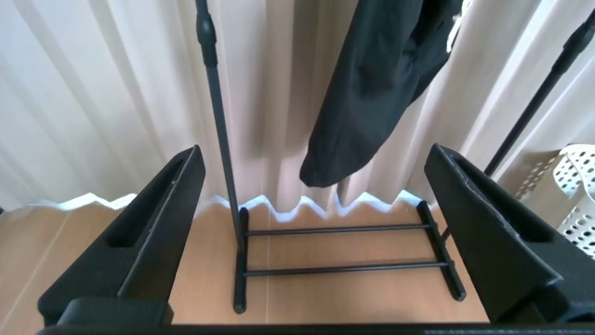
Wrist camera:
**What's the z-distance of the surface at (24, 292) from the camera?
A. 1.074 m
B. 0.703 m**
A

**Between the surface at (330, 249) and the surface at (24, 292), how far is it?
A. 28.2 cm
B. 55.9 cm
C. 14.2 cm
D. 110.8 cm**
D

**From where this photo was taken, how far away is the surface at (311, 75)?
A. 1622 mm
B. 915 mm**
B

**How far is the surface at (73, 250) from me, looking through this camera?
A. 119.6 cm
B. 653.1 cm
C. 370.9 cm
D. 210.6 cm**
A

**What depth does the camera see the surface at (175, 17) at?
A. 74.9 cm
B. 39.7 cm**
A

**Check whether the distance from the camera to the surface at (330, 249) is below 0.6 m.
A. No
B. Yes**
A

